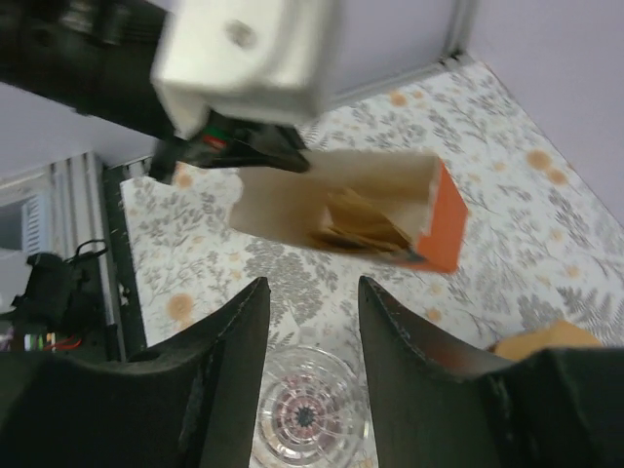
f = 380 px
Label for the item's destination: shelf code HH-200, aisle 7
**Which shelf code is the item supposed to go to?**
HH-200

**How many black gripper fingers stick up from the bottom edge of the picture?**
Two

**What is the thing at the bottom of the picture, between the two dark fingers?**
A clear, round glass or plastic item

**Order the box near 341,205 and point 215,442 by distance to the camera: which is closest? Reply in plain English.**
Pretty sure it's point 215,442.

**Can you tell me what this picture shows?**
A view from a gripper's camera over a table with a floral-patterned cover, with a clear round glass or plastic item between the fingers, an open orange-sided box above it and a blurry robot arm at the upper left.

